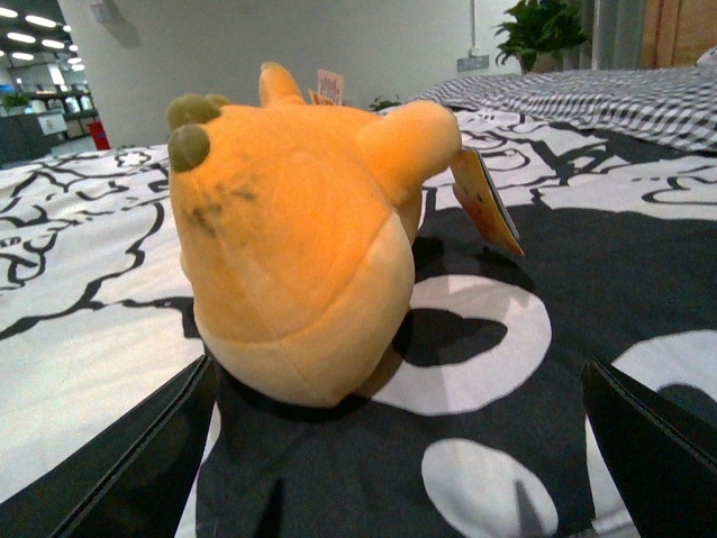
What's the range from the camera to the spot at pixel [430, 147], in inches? 9.3 inches
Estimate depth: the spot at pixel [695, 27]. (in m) 1.427 metres
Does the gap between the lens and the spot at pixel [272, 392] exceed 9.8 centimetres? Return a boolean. true
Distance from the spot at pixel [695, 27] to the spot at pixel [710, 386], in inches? 69.4 inches
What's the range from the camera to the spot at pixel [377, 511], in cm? 15.2 centimetres
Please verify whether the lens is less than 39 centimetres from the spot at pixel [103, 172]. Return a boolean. false
